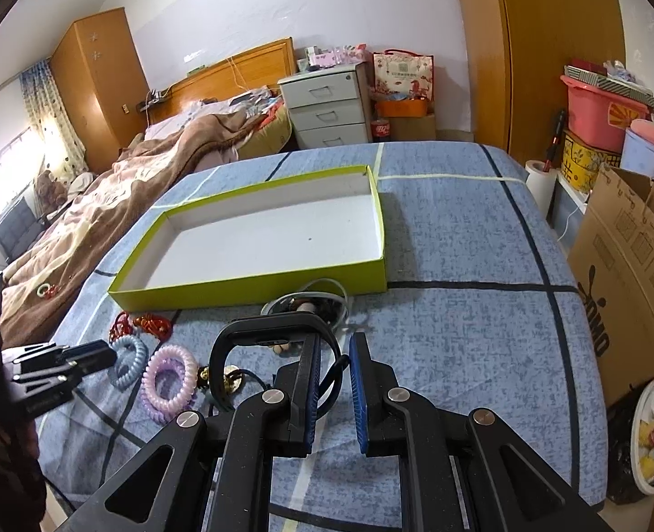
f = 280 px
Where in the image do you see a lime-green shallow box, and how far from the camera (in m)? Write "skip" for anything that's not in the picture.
(244, 291), 0.200 m
